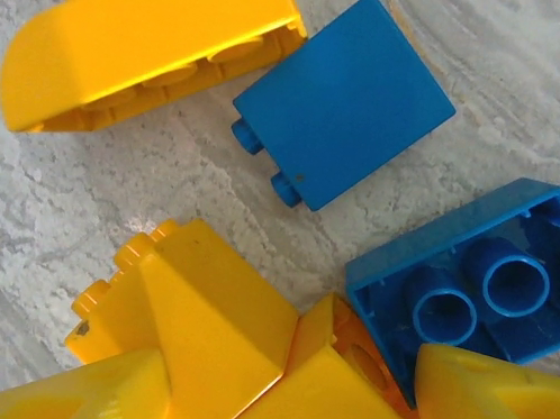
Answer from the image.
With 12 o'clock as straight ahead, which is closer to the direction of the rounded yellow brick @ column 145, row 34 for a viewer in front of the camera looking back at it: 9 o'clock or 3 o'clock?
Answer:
3 o'clock
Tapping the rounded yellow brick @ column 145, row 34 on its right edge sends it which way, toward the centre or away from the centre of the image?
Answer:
away from the centre
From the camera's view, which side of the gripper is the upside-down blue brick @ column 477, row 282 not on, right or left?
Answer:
left
